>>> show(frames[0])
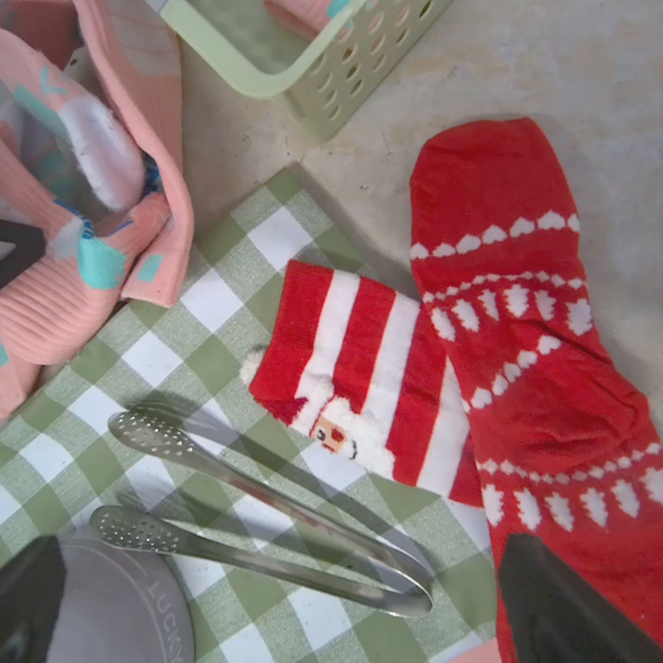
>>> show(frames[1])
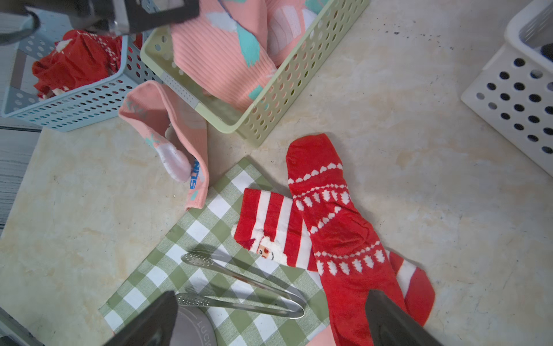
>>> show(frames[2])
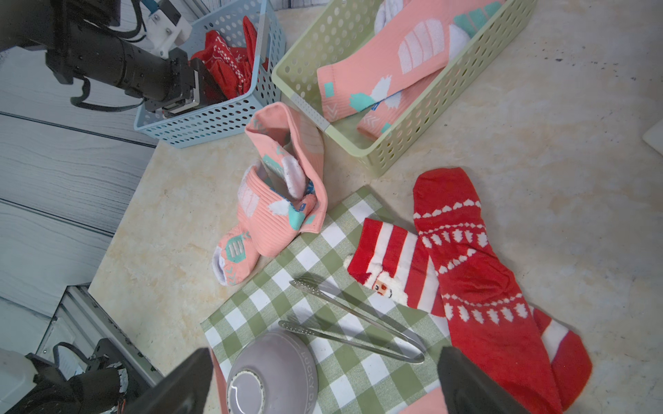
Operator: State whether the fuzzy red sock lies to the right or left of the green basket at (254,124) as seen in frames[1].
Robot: Right.
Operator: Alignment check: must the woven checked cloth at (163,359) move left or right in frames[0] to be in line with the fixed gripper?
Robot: Right.
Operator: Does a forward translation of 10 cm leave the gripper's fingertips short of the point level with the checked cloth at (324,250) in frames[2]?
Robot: Yes.
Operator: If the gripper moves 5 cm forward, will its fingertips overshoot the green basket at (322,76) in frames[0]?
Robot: No.
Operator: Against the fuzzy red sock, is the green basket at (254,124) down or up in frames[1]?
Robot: Up.
